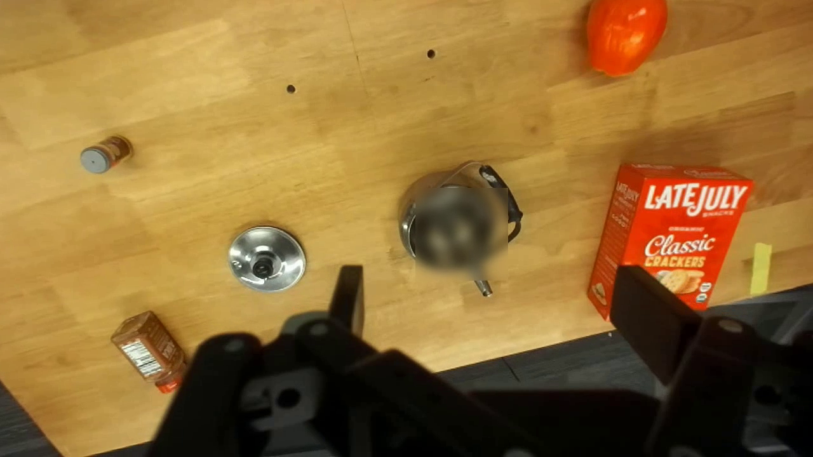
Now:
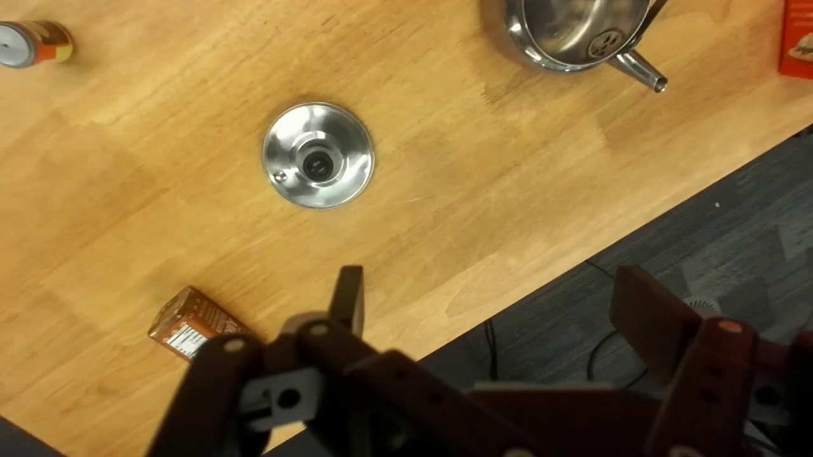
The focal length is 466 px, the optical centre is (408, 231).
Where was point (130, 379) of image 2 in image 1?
[84, 359]
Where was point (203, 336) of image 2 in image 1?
[148, 351]
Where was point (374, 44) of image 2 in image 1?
[324, 205]
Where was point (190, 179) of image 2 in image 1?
[177, 247]
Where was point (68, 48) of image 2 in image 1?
[128, 155]
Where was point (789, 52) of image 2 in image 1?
[592, 286]
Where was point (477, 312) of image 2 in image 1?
hidden
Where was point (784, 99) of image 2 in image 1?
[589, 312]
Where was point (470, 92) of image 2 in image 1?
[380, 249]
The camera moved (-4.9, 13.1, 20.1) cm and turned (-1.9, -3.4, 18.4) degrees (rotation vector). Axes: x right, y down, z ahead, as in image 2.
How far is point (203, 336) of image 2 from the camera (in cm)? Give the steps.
In image 1: (148, 351)
Lens distortion: small
Without the rotation = (148, 351) rotated by (1.9, 3.4, -18.4) degrees = (231, 400)
Shift in y = 400 − 336 = 64 px
Pixels from centre = 400 − 231 = 169 px
Depth = (focal length × move down − pixels from centre × move ahead) / shift = (466 × 13.1 − 169 × 20.1) / 64 = (6104.6 − 3396.9) / 64 = 2707.7 / 64 = 42.3 cm
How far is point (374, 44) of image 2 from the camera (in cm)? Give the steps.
In image 1: (324, 205)
Lens distortion: small
Without the rotation = (324, 205) rotated by (1.9, 3.4, -18.4) degrees = (345, 213)
Shift in y = 213 − 44 = 169 px
Pixels from centre = 213 − 231 = -18 px
Depth = (focal length × move down − pixels from centre × move ahead) / shift = (466 × 13.1 − (-18) × 20.1) / 169 = (6104.6 − (-361.8)) / 169 = 6466.4 / 169 = 38.3 cm
